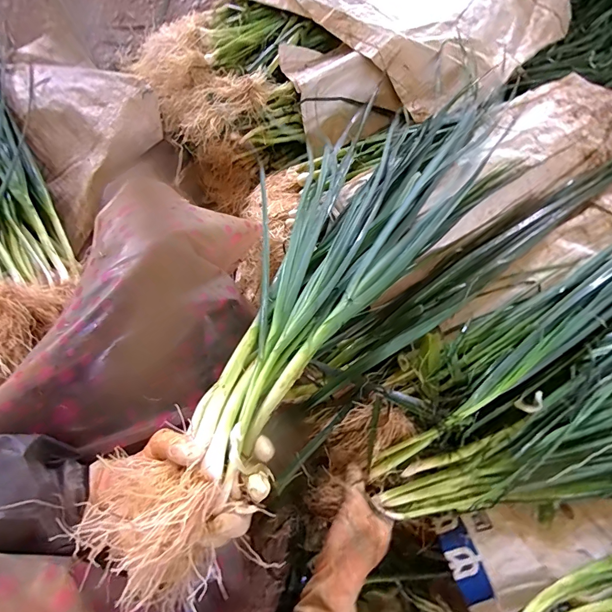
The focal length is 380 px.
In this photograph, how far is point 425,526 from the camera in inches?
20.62

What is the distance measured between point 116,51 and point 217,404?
0.87 meters

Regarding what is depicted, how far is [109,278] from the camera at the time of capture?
364mm

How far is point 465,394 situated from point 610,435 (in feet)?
0.51

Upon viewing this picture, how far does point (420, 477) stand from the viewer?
1.618ft

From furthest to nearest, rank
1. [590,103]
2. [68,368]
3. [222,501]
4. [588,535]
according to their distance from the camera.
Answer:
[590,103] → [588,535] → [68,368] → [222,501]

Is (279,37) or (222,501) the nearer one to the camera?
(222,501)

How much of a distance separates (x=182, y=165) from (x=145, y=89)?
0.15m

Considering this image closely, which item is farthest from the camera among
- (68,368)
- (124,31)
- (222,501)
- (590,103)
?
(124,31)

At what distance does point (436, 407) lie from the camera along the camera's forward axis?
0.50 metres

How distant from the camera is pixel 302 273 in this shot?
0.44 meters

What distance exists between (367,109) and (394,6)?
262mm

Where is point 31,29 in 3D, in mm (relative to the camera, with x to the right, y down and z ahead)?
(-640, -646, 802)

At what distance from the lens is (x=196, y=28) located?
2.293ft

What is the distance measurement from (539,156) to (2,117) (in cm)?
98.5

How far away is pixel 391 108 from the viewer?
72.2 cm

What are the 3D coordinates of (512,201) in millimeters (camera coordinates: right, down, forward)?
(323, -168, 623)

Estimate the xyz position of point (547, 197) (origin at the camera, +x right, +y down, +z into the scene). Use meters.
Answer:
(0.385, -0.176, 0.638)

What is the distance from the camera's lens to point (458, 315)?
58.3 cm

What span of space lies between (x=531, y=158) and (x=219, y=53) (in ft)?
1.92

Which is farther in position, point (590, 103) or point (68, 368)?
point (590, 103)

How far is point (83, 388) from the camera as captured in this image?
1.175 feet

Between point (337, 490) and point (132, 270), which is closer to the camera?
point (132, 270)
